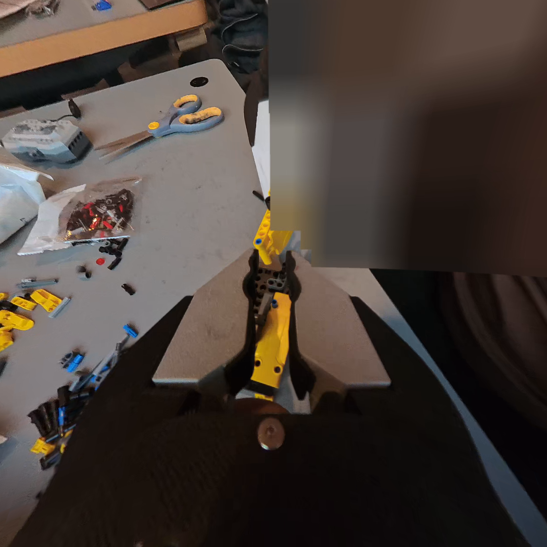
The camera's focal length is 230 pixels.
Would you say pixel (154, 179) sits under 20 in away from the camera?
Yes.
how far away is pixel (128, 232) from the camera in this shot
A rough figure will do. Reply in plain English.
By my estimate, pixel (128, 232) is 11 in from the camera.
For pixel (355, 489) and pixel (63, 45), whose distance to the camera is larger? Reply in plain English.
Between pixel (355, 489) and pixel (63, 45), the one lying at greater depth is pixel (63, 45).
